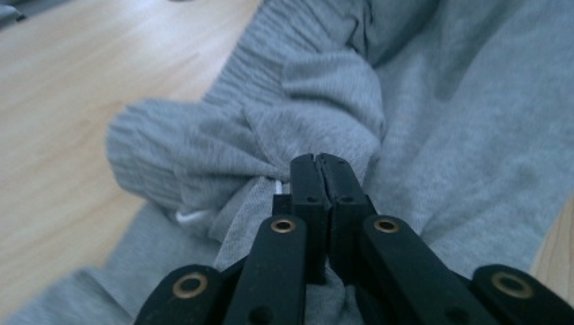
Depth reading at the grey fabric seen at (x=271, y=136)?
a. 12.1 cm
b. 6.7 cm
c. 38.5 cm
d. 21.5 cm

a.

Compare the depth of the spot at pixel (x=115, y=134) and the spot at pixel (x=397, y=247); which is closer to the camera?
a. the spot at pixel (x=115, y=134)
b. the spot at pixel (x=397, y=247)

b.

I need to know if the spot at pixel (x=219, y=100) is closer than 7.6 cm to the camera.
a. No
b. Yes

a.

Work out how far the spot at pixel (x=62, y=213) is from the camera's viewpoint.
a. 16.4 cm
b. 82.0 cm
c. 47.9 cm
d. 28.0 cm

a.

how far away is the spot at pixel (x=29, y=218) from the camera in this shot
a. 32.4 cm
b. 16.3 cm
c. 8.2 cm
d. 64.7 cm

b.

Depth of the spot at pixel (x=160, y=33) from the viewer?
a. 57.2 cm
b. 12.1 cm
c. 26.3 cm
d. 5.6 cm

c.

